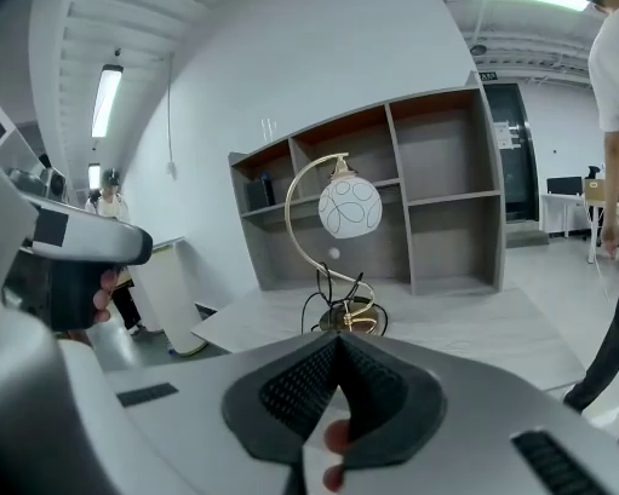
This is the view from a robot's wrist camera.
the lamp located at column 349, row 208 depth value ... 29.8 centimeters.
